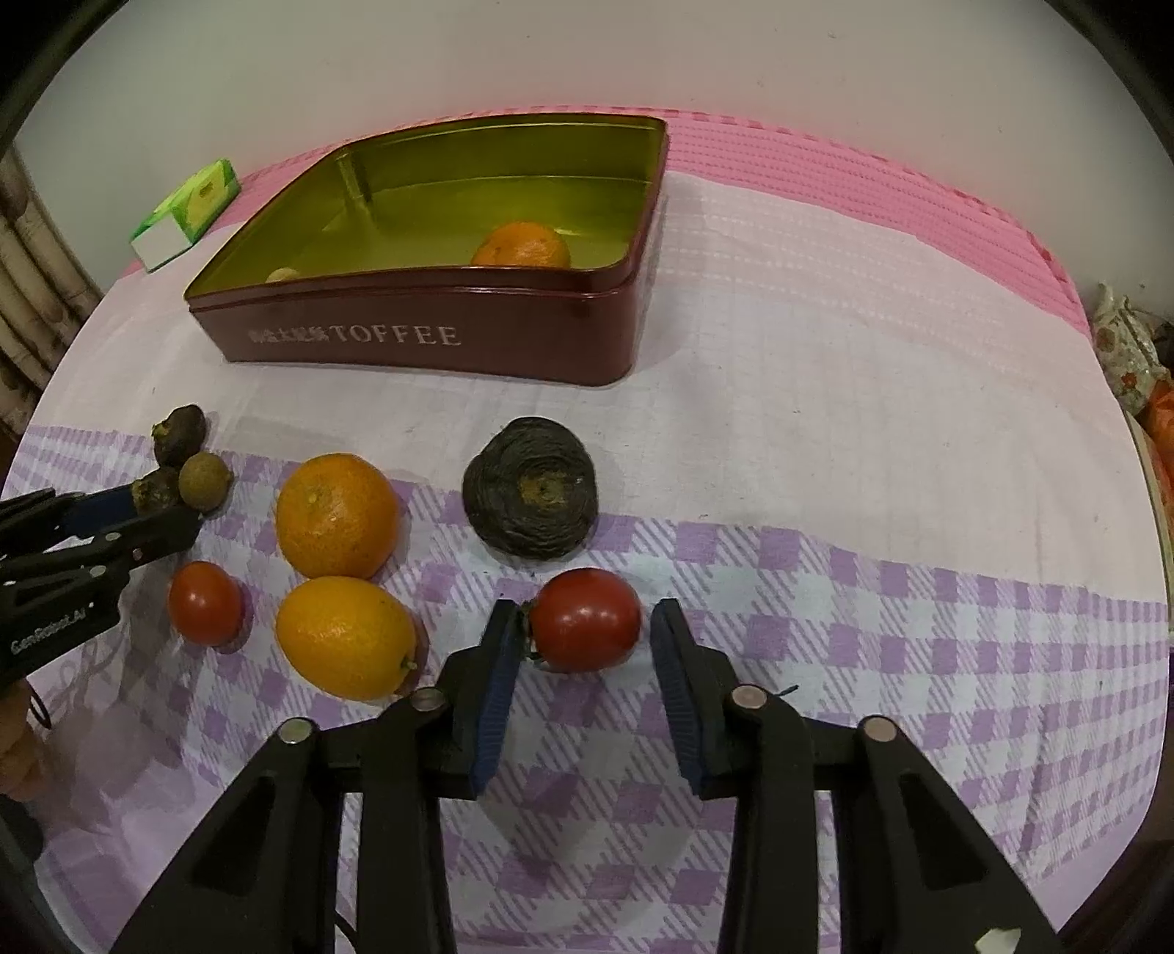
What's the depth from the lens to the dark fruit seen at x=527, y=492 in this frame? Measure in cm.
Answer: 12.1 centimeters
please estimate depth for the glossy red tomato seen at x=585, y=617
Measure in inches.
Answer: 4.2 inches
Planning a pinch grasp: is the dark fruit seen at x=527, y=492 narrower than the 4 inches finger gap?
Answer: Yes
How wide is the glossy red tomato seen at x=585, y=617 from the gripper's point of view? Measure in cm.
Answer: 2.8 centimeters
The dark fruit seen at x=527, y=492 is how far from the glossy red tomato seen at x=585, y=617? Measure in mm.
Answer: 37 millimeters
